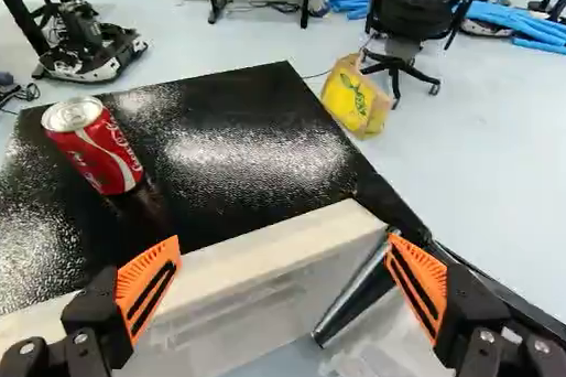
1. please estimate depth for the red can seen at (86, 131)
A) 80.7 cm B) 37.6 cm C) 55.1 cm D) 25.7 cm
D)
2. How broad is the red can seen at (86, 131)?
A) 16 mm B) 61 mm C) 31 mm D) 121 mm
B)
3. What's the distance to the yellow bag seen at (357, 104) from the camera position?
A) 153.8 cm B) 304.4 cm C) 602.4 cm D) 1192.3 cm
A)
